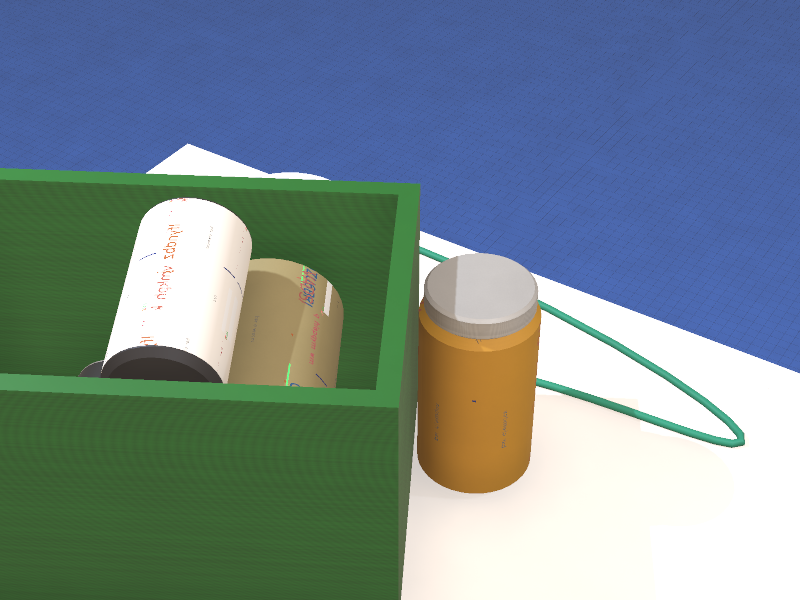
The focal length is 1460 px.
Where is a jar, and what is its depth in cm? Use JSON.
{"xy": [477, 372], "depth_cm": 84.6}
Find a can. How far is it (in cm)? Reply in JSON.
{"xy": [181, 295], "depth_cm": 77.7}
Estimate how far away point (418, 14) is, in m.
3.033
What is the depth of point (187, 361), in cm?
75.3
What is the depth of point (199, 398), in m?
0.734
